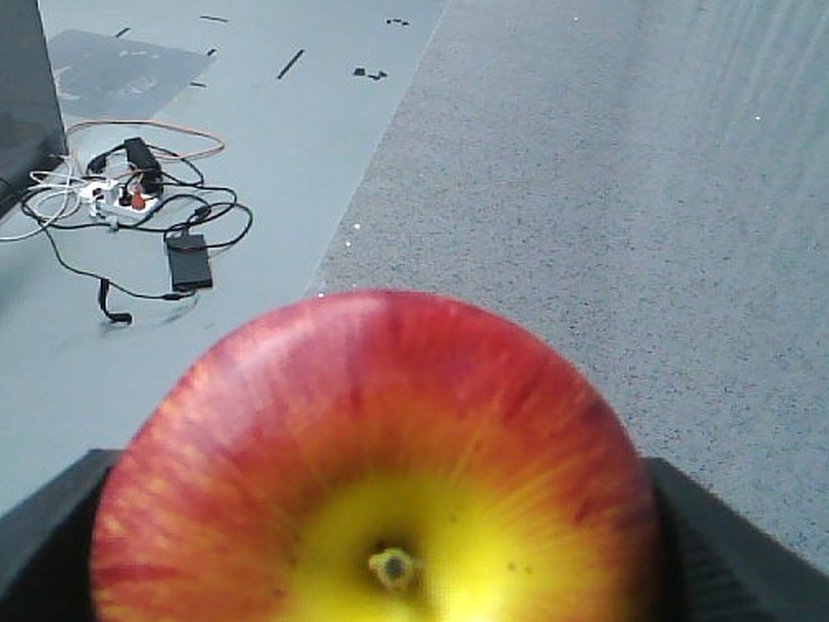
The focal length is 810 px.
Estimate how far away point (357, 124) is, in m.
2.81
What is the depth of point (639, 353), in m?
0.71
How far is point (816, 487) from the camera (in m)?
0.61
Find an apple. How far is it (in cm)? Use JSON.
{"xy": [377, 523], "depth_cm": 9.4}
